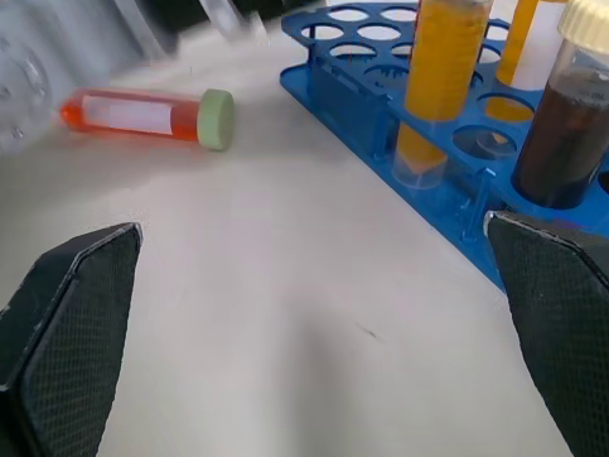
**For pixel 401,333 and pixel 66,309, which is farther from the camera?**
Pixel 401,333

**What's the z-distance of pixel 101,284 from the camera?**
About 78 millimeters

**Which of these is closer to the viewer: pixel 96,434 or pixel 381,202?**
Pixel 96,434

